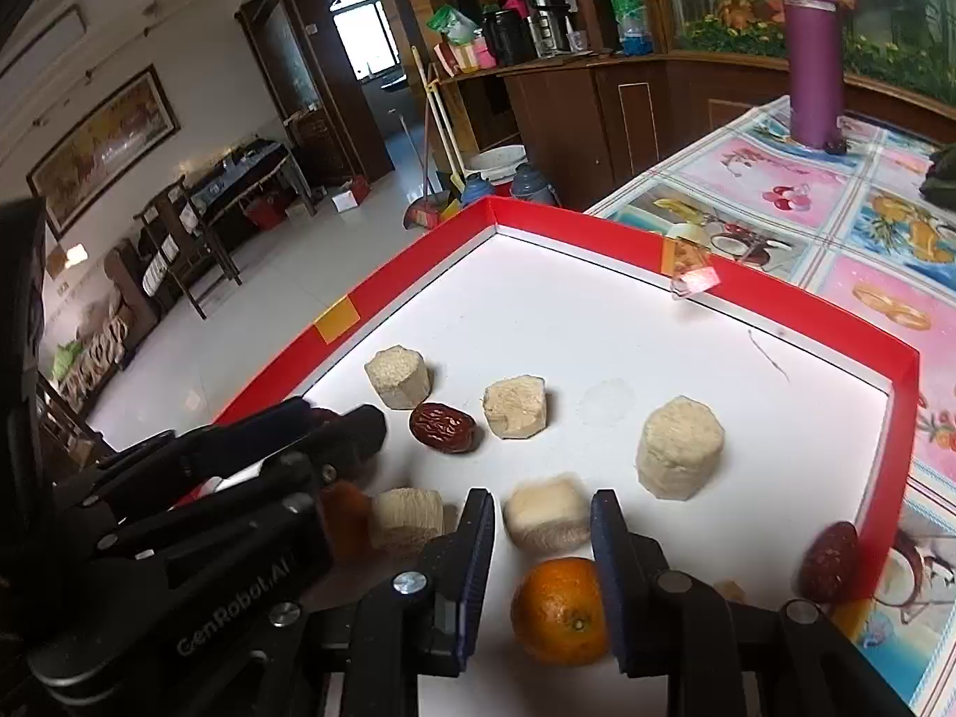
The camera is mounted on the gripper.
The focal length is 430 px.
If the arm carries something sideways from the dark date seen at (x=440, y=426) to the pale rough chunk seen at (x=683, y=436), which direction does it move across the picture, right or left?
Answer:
Right
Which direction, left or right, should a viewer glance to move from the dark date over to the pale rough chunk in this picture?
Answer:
Right
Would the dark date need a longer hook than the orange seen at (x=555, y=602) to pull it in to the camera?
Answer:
Yes
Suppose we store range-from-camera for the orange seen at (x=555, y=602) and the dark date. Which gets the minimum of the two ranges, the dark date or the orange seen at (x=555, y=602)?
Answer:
The orange
